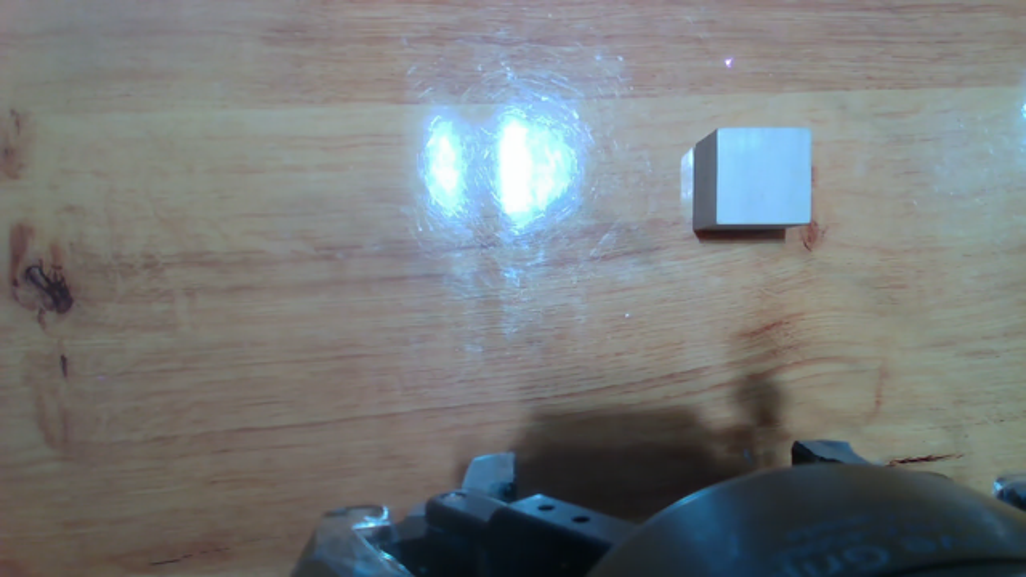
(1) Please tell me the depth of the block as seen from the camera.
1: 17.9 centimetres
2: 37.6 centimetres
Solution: 2
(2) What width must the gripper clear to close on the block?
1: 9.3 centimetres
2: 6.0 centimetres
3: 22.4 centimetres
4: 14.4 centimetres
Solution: 2
